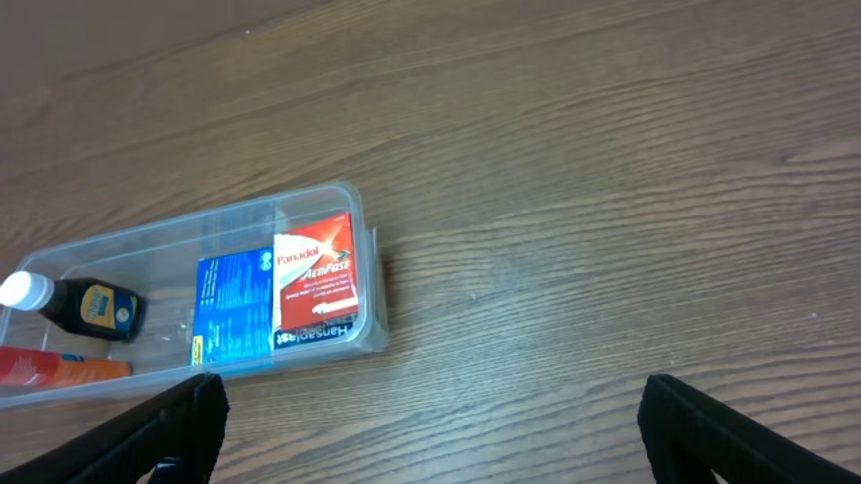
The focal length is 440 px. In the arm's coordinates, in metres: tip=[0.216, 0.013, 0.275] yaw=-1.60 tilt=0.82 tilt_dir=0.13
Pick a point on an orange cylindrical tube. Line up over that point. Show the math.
Orange cylindrical tube: at (31, 367)
Going straight down, the gripper lands at: (486, 411)
Error right in the picture ≈ -0.349 m
Error up in the picture ≈ 0.028 m
Picture right, in the arm's axes = (cos(yaw), sin(yaw)) = (cos(-1.60), sin(-1.60)) = (-0.029, -1.000)
Picture up, in the arm's axes = (-sin(yaw), cos(yaw)) = (1.000, -0.029)
Move = error right × picture right + error up × picture up = -0.349 × (-0.029, -1.000) + 0.028 × (1.000, -0.029) = (0.038, 0.348) m
New position = tip + move = (0.216, 0.013) + (0.038, 0.348) = (0.254, 0.361) m
Length of the move = √(0.038² + 0.348²) = 0.350 m
Lined up before the move (within 0.02 m)? 0.350 ≥ 0.02, so no
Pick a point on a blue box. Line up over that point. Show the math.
Blue box: at (232, 334)
Going straight down, the gripper lands at: (486, 411)
Error right in the picture ≈ -0.223 m
Error up in the picture ≈ 0.064 m
Picture right, in the arm's axes = (cos(yaw), sin(yaw)) = (cos(-1.60), sin(-1.60)) = (-0.029, -1.000)
Picture up, in the arm's axes = (-sin(yaw), cos(yaw)) = (1.000, -0.029)
Move = error right × picture right + error up × picture up = -0.223 × (-0.029, -1.000) + 0.064 × (1.000, -0.029) = (0.070, 0.221) m
New position = tip + move = (0.216, 0.013) + (0.070, 0.221) = (0.286, 0.234) m
Length of the move = √(0.070² + 0.221²) = 0.232 m
Lined up before the move (within 0.02 m)? 0.232 ≥ 0.02, so no
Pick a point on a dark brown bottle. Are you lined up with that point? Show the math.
Dark brown bottle: at (94, 308)
Going straight down, the gripper lands at: (486, 411)
Error right in the picture ≈ -0.356 m
Error up in the picture ≈ 0.086 m
Picture right, in the arm's axes = (cos(yaw), sin(yaw)) = (cos(-1.60), sin(-1.60)) = (-0.029, -1.000)
Picture up, in the arm's axes = (-sin(yaw), cos(yaw)) = (1.000, -0.029)
Move = error right × picture right + error up × picture up = -0.356 × (-0.029, -1.000) + 0.086 × (1.000, -0.029) = (0.096, 0.354) m
New position = tip + move = (0.216, 0.013) + (0.096, 0.354) = (0.312, 0.367) m
Length of the move = √(0.096² + 0.354²) = 0.367 m
Lined up (within 0.02 m)? 0.367 ≥ 0.02, so no
